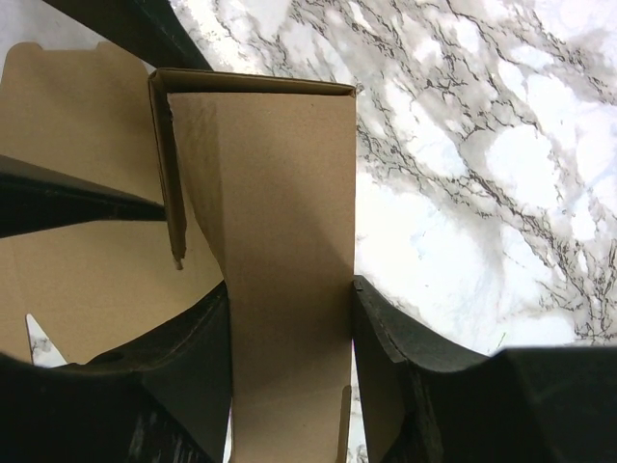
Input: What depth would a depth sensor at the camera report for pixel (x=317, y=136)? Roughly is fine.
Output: around 5 in
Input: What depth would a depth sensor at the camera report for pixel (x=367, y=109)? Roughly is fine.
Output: around 9 in
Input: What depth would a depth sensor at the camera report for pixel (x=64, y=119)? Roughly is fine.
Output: around 8 in
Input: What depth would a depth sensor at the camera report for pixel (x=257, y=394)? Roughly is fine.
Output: around 5 in
